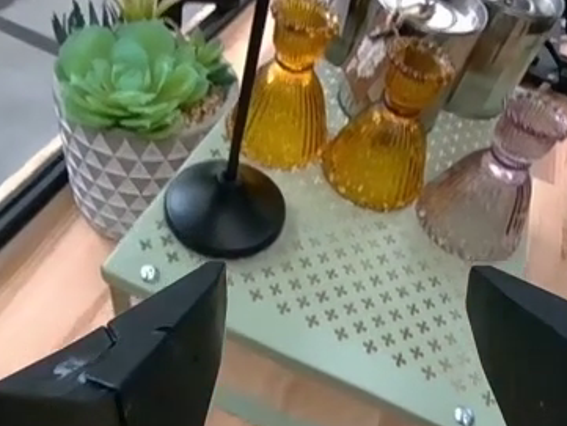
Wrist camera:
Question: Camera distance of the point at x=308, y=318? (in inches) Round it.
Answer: 10

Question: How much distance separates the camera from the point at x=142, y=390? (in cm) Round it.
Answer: 7

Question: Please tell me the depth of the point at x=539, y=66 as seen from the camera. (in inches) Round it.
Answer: 27

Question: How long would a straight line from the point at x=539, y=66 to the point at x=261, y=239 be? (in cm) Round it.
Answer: 59

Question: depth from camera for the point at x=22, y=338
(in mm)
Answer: 376

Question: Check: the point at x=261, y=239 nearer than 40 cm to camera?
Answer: Yep

